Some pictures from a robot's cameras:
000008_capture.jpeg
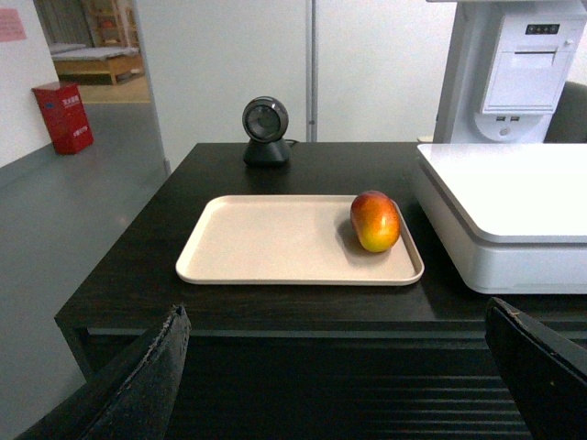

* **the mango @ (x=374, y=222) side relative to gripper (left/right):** right
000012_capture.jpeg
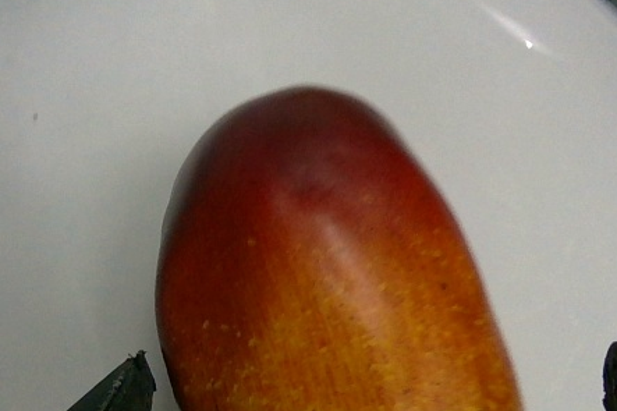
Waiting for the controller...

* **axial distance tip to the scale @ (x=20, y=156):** 82 millimetres
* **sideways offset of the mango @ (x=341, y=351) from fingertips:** left 6 millimetres
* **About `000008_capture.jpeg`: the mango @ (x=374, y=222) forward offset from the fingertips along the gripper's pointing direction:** 326 millimetres
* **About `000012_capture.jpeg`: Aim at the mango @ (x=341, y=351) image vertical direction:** up
